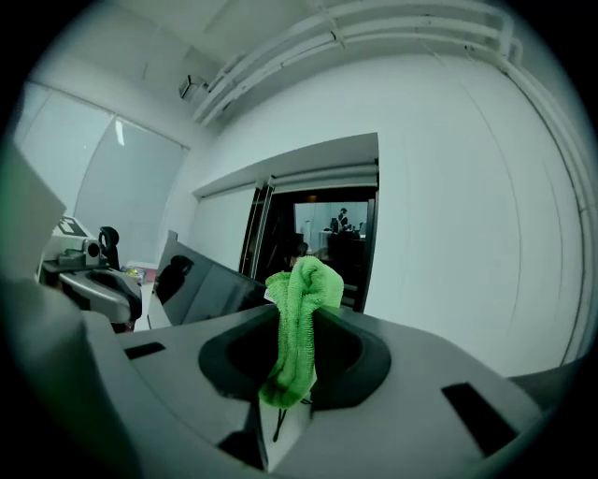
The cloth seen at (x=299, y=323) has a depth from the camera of 89 millimeters.
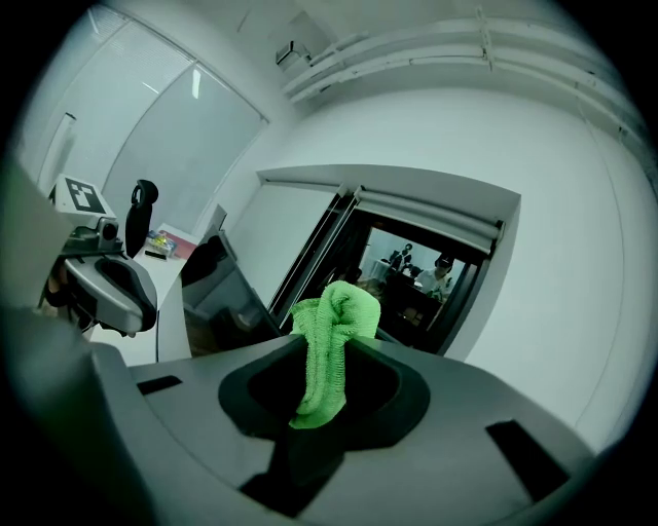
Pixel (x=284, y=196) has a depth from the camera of 1278 millimeters.
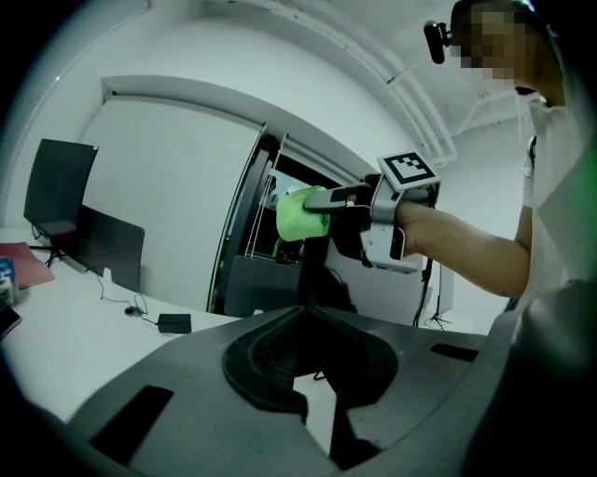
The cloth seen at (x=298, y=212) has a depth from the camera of 225 millimeters.
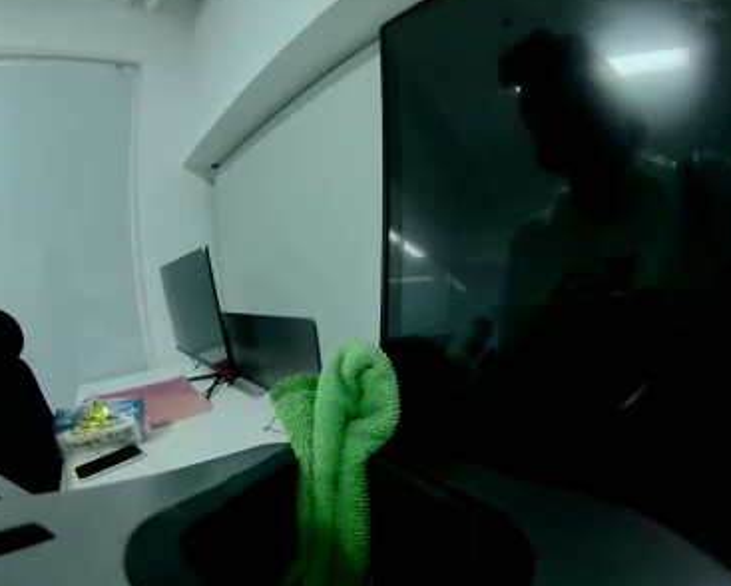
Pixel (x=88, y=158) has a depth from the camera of 1004 millimeters.
